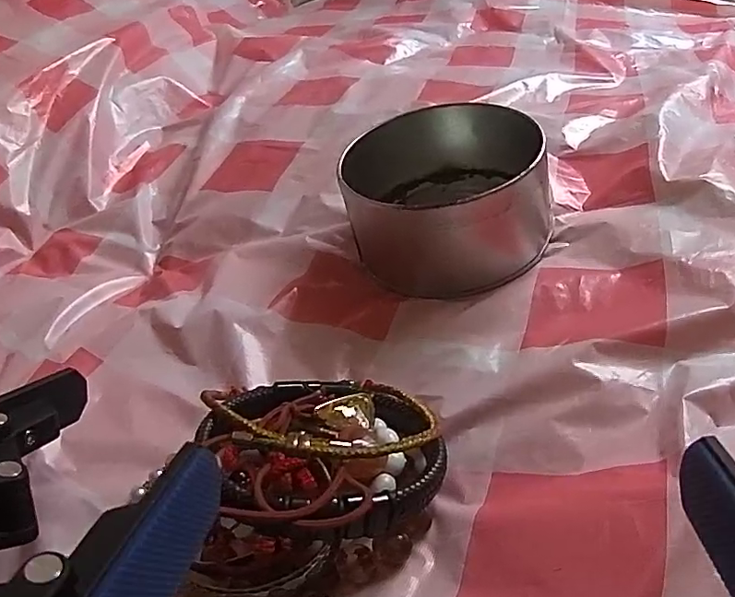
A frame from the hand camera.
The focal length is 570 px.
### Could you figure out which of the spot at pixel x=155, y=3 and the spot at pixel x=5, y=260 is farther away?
The spot at pixel x=155, y=3.

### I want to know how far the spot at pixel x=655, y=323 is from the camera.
0.195 m.

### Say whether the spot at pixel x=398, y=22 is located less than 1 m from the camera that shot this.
Yes.

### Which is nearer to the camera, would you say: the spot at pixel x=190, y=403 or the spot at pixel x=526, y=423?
The spot at pixel x=526, y=423.

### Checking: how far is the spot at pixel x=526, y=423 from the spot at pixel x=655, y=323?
0.065 m.

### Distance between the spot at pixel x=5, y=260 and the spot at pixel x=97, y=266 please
0.082 m.

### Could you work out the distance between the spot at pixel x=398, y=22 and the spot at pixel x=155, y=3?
0.270 m.

